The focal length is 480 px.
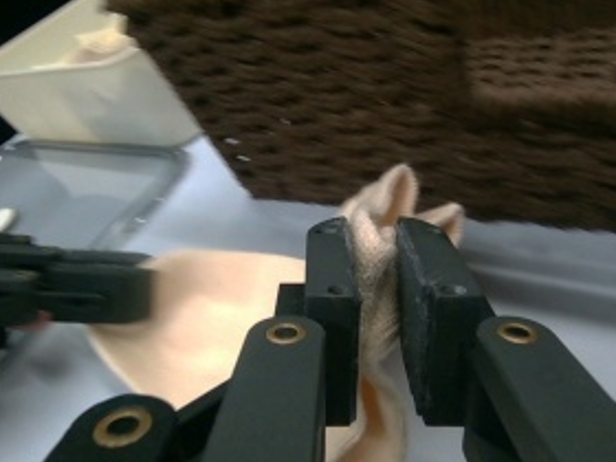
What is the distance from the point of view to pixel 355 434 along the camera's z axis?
0.10 m

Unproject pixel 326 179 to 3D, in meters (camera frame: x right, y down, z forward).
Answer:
(0.009, -0.025, 0.231)

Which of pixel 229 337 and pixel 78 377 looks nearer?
pixel 229 337

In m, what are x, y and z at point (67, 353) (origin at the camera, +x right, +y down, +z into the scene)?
(-0.121, 0.061, 0.245)

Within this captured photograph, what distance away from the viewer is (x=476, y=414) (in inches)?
2.92

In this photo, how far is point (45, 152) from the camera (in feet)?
1.52

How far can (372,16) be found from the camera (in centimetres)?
14.5

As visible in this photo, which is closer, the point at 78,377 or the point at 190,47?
the point at 190,47

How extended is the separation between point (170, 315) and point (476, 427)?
0.15 metres

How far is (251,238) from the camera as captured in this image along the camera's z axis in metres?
0.25

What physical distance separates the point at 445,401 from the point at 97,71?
1.055ft

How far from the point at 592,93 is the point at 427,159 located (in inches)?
2.68

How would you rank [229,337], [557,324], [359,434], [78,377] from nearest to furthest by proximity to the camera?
1. [359,434]
2. [557,324]
3. [229,337]
4. [78,377]

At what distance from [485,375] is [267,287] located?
0.13 meters

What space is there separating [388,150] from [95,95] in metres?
0.25

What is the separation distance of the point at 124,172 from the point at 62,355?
160mm

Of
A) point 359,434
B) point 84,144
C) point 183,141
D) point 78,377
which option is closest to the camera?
point 359,434

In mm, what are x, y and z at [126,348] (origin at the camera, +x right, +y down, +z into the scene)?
(-74, 48, 199)

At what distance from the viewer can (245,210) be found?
273 mm

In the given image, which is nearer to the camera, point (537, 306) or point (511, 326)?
point (511, 326)

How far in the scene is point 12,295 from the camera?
0.17m

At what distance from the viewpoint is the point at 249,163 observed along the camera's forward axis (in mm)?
253

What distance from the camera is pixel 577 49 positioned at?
0.25 m
